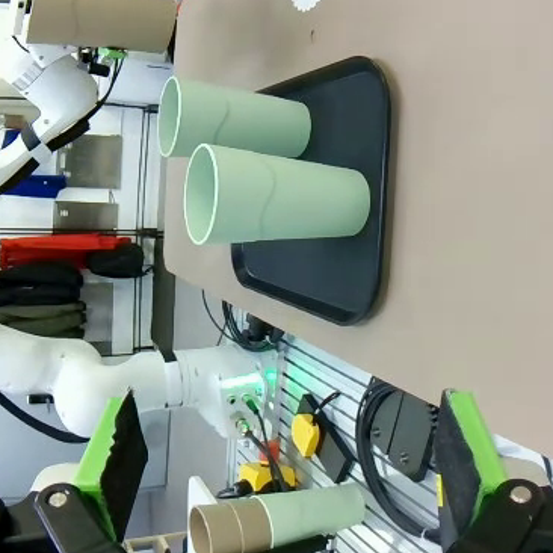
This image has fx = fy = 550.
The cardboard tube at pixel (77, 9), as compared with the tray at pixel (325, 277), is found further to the left in the image.
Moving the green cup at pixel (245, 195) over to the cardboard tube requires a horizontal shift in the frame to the left.
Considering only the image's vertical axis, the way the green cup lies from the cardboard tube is down.
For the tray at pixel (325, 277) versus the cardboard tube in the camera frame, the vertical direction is down.
